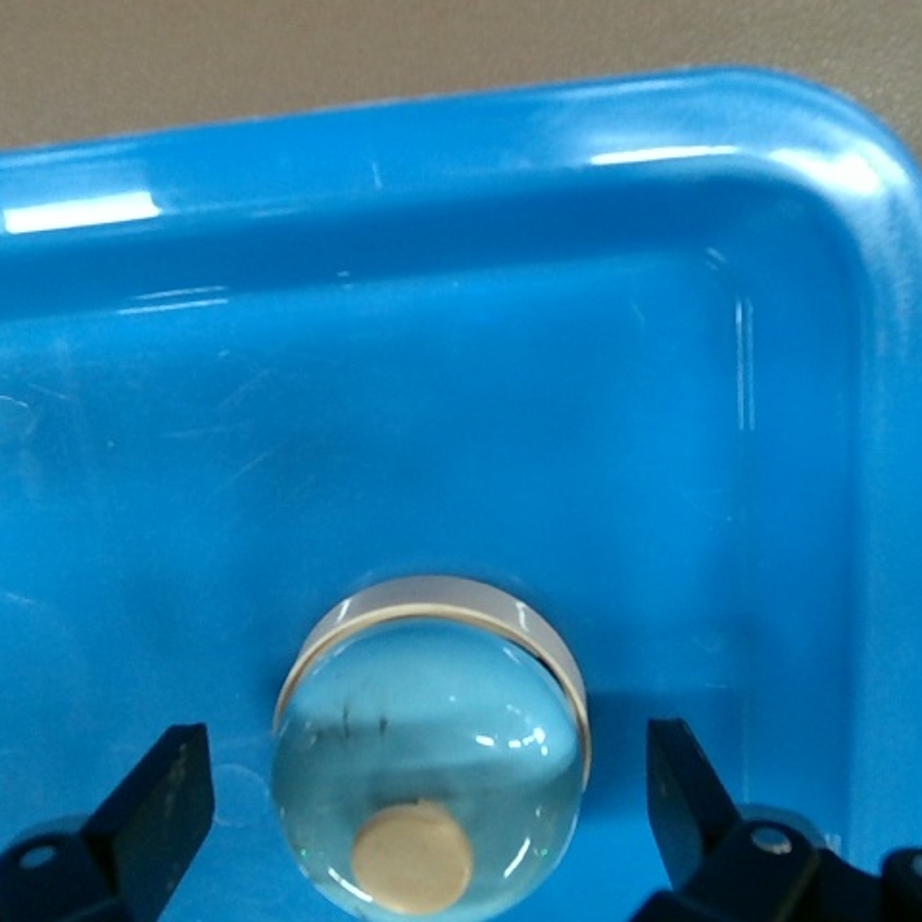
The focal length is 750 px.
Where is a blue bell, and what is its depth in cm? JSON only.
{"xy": [431, 740], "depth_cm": 12.4}
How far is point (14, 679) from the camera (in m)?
0.16
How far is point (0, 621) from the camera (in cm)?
16.0
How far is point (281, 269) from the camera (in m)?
0.13
